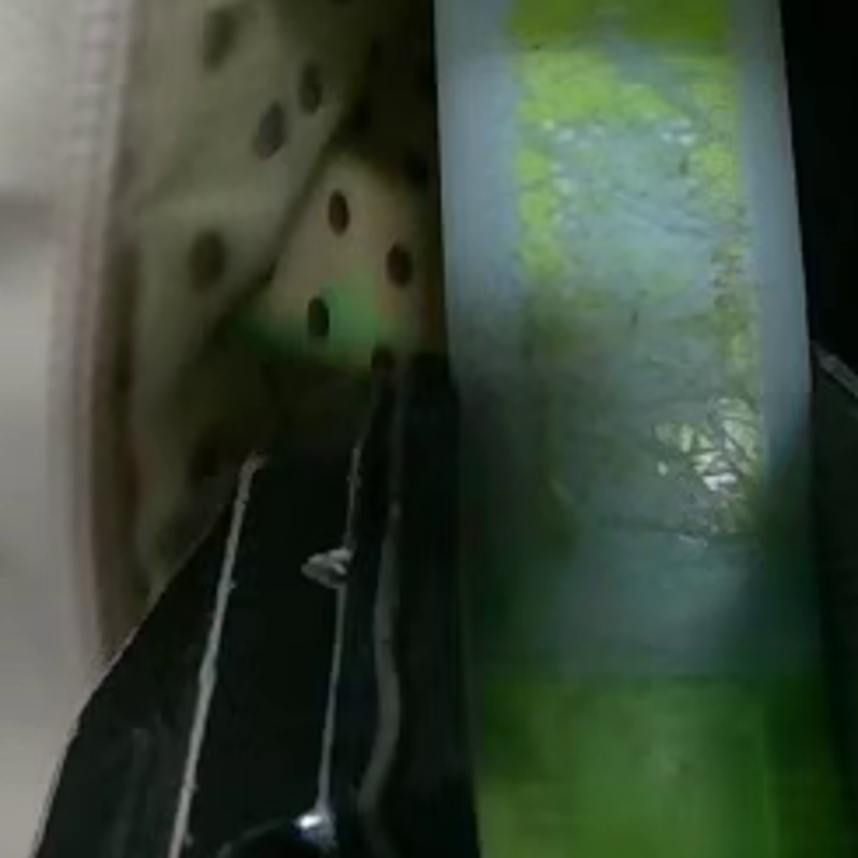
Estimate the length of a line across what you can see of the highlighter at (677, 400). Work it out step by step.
Actual size ~ 2.1 cm
Opposite edges: (460, 412), (806, 394)
Size in the image = sqrt((806 - 460)**2 + (412 - 394)**2) = 346 px
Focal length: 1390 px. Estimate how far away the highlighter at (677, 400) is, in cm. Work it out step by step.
Distance = focal length * actual size / size in the image = 1390 * 2.1 / 346 = 8.4 cm
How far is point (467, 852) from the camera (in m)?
0.065
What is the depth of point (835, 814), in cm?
8.3
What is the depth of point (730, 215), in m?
0.085
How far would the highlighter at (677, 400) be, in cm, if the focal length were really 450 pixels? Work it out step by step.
Distance = focal length * actual size / size in the image = 450 * 2.1 / 346 = 2.7 cm
